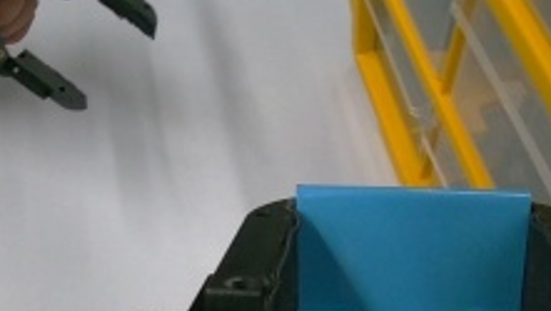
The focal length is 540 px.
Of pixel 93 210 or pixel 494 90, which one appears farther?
pixel 93 210

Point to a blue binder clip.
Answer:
[407,259]

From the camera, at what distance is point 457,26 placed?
251 mm

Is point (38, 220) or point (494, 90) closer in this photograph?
point (494, 90)

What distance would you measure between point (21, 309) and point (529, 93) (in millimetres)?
348

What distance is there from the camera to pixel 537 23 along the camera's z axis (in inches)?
7.49

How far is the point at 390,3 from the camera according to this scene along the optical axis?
1.120 ft

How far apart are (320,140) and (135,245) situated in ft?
0.514

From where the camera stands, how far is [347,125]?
1.423 ft

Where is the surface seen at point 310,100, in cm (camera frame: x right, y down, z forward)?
(3.0, -4.5, 45.2)

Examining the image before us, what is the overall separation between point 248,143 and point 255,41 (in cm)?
10.6

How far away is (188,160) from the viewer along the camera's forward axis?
433 mm

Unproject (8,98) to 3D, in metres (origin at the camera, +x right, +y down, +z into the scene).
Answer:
(-0.212, -0.045, 0.479)

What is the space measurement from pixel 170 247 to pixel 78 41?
220 millimetres

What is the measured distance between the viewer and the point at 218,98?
1.516 ft

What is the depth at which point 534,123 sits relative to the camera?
7.49 inches

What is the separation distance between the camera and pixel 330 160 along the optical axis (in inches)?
16.49

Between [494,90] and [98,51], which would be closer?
[494,90]
